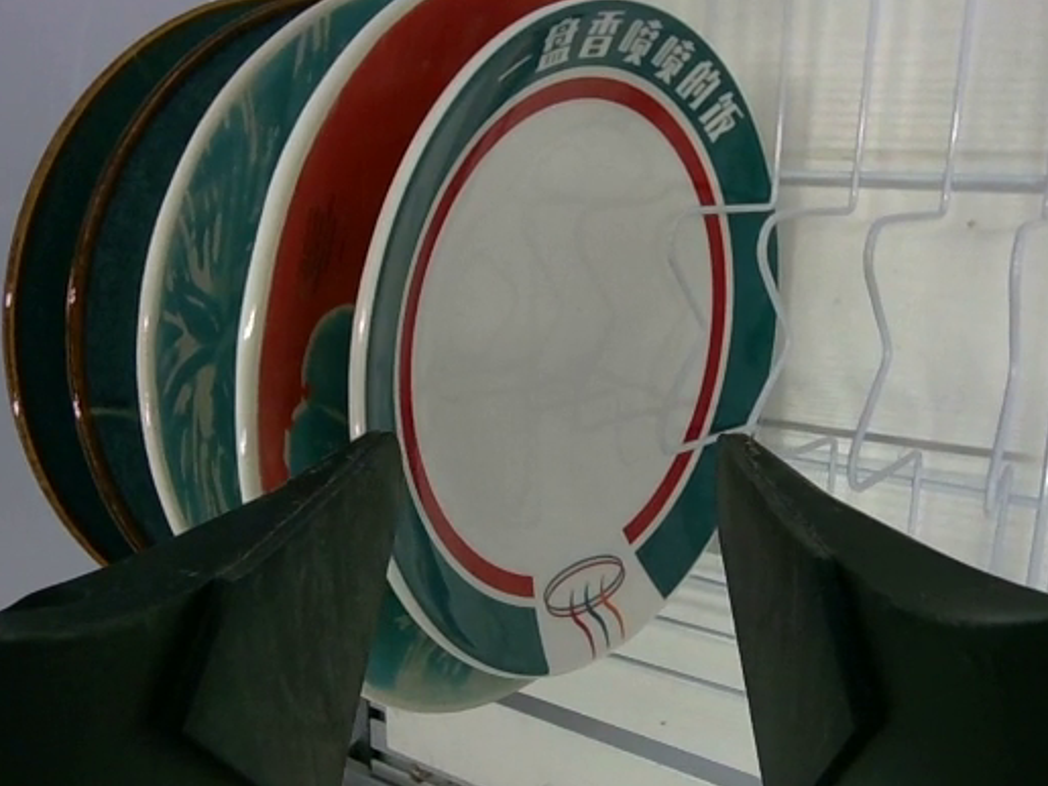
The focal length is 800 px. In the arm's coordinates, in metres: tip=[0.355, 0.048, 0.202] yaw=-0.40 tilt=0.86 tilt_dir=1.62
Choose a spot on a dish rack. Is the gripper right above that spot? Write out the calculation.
Dish rack: at (947, 267)
Going straight down, the gripper lands at: (794, 340)
Error right in the image ~ 0.057 m
Error up in the image ~ 0.030 m
Image right, in the arm's axes = (cos(yaw), sin(yaw)) = (cos(-0.40), sin(-0.40)) = (0.921, -0.389)
Image up, in the arm's axes = (-sin(yaw), cos(yaw)) = (0.389, 0.921)
Move = error right * image right + error up * image up = 0.057 * (0.921, -0.389) + 0.030 * (0.389, 0.921) = (0.064, 0.005) m
New position = tip + move = (0.355, 0.048) + (0.064, 0.005) = (0.419, 0.053) m
Distance to move = sqrt(0.064**2 + 0.005**2) = 0.064 m
Lined up (within 0.02 m)? 0.064 >= 0.02, so no
